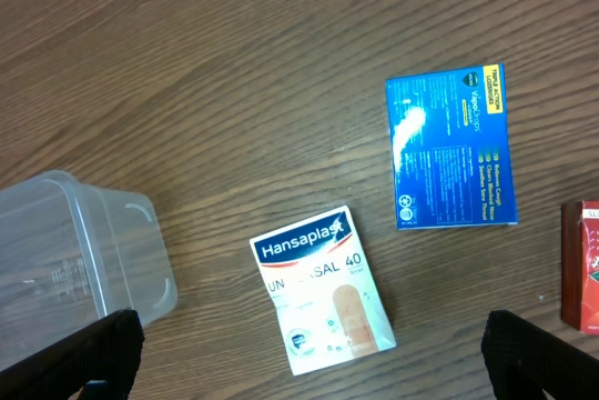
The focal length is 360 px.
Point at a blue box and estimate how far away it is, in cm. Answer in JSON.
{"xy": [455, 192], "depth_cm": 25.4}
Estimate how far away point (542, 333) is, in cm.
7.5
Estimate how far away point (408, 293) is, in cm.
28.6
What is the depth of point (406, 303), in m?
0.286
